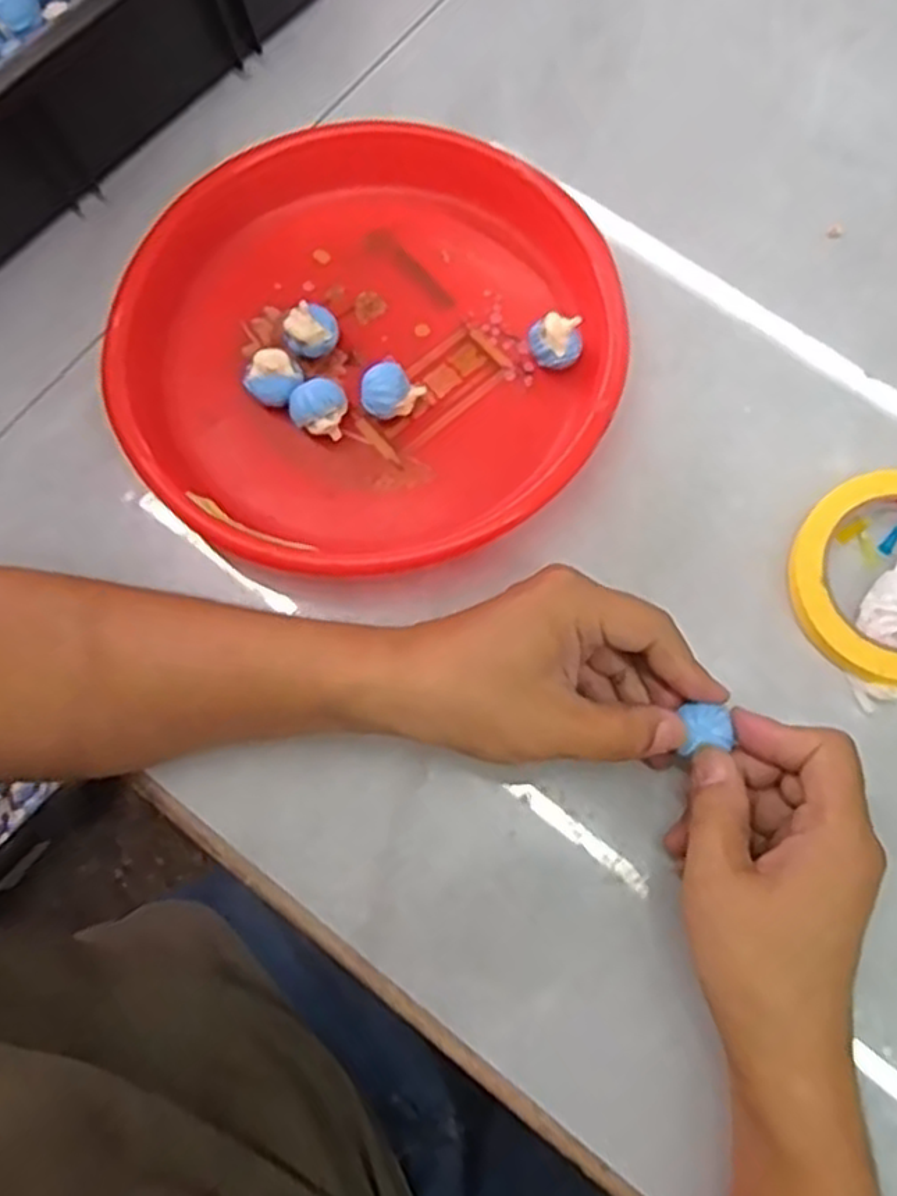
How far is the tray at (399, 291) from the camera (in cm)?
47.1
